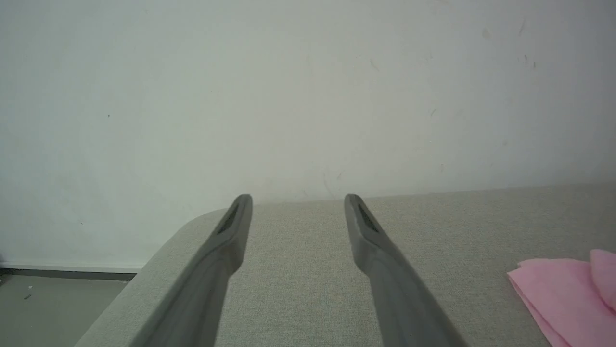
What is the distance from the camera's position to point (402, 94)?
0.481 meters

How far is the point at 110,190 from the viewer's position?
0.693 meters

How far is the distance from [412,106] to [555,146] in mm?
318

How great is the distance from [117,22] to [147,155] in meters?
0.311

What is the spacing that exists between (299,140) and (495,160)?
438 mm

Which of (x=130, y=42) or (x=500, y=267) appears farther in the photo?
(x=130, y=42)

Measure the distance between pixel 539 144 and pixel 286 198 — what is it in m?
0.581

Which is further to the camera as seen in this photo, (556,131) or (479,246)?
(556,131)

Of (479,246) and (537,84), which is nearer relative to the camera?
(479,246)

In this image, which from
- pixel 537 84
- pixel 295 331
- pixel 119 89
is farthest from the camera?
pixel 119 89

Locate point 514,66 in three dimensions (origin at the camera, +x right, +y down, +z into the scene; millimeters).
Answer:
(394, -190, 430)

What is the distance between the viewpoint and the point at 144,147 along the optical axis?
2.000 feet

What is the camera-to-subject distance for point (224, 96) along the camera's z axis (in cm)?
52.9

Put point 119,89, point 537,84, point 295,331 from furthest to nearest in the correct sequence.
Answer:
point 119,89
point 537,84
point 295,331

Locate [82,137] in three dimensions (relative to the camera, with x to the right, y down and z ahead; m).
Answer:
(-0.615, -0.081, 0.623)

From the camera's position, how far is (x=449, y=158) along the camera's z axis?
20.53 inches

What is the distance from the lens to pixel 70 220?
30.81 inches

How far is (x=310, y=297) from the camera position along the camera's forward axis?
25.0cm

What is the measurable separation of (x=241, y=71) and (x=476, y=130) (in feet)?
1.685

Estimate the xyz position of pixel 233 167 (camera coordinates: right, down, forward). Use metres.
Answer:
(-0.188, 0.004, 0.607)

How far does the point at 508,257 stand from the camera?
23.4 centimetres

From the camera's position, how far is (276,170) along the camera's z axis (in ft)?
1.955
